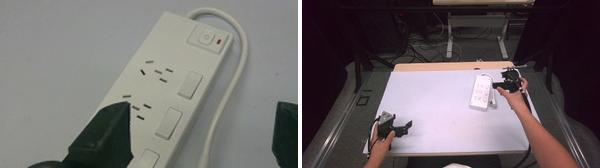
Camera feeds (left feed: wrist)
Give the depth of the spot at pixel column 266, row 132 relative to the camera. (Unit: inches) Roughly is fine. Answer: 9 in
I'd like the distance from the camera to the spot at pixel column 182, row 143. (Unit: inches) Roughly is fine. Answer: 9 in
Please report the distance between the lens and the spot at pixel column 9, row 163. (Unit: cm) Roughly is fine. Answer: 27 cm
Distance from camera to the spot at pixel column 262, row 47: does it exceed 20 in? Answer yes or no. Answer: no
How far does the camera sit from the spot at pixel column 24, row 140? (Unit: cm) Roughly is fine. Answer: 28 cm
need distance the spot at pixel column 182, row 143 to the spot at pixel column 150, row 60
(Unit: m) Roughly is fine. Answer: 0.09 m
